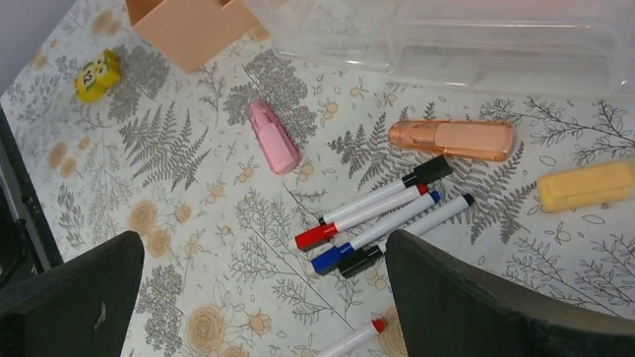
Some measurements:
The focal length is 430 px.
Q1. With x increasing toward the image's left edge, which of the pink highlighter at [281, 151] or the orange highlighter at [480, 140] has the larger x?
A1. the pink highlighter

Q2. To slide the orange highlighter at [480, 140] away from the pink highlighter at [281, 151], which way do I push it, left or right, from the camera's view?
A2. right

